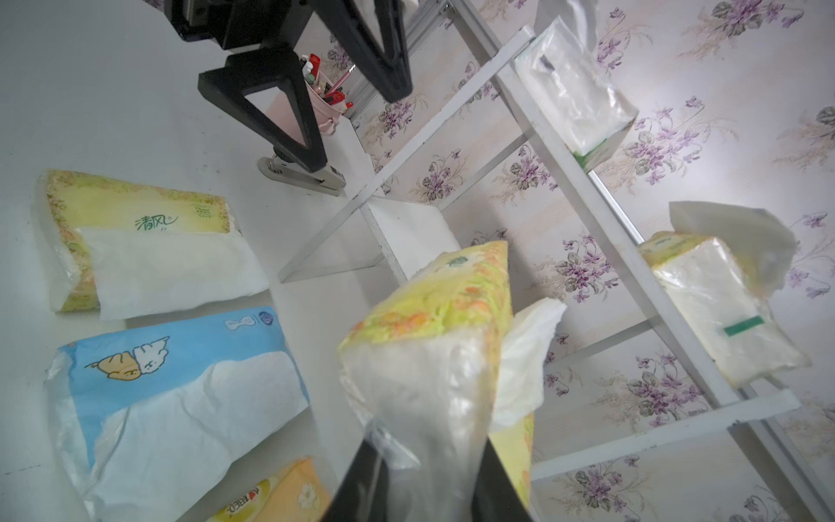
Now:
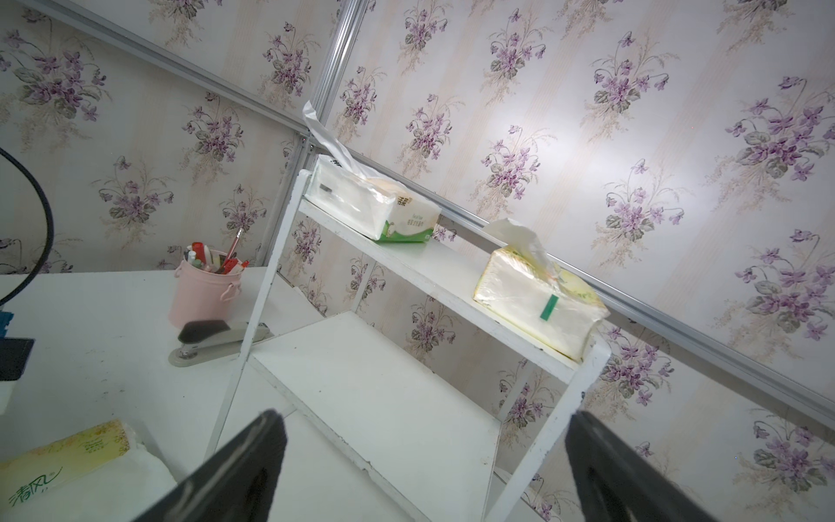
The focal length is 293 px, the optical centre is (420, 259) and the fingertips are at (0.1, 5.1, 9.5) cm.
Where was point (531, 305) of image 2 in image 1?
[718, 312]
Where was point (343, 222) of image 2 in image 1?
[547, 115]
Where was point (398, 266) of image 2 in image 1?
[593, 199]
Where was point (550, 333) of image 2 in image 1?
[719, 348]
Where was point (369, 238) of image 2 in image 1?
[569, 149]
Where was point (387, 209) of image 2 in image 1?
[616, 125]
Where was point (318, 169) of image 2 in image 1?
[547, 35]
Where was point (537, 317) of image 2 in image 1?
[717, 326]
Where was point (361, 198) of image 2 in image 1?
[589, 97]
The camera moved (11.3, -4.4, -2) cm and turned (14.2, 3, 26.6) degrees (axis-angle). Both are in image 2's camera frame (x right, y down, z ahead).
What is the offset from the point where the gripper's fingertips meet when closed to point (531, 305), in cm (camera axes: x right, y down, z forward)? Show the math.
Same point in image 1: (718, 312)
Lens distortion: small
With the camera's turn undone = (718, 312) rotated by (-14.2, -3, -26.6) degrees = (702, 248)
Parallax in x = 702 - 531 = 171 px
Pixels from centre = 702 - 420 = 282 px
Depth = (focal length · move right - pixels from centre · move ahead) / parallax = (293 · 11.3 - 282 · (-2)) / 171 = (3310.9 - (-564)) / 171 = 3874.9 / 171 = 22.7 cm
Right of the camera ≈ 8.6 cm
Down from the camera ≈ 3.3 cm
Offset = (right, down, depth) - fingertips = (8.6, 3.3, 22.7) - (0.1, 5.1, 9.5) = (8.5, -1.8, 13.2) cm
Would closing now pinch that exact spot? no
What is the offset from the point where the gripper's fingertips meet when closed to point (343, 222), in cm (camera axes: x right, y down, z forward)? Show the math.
Same point in image 1: (547, 115)
Lens distortion: small
With the camera's turn undone = (547, 115) rotated by (-14.2, -3, -26.6) degrees = (465, 164)
Parallax in x = 465 - 343 = 122 px
Pixels from centre = 465 - 420 = 45 px
Depth = (focal length · move right - pixels from centre · move ahead) / parallax = (293 · 11.3 - 45 · (-2)) / 122 = (3310.9 - (-90)) / 122 = 3400.9 / 122 = 27.9 cm
Right of the camera ≈ -7.3 cm
Down from the camera ≈ -3.3 cm
Offset = (right, down, depth) - fingertips = (-7.3, -3.3, 27.9) - (0.1, 5.1, 9.5) = (-7.4, -8.4, 18.4) cm
Would closing now pinch that exact spot? no
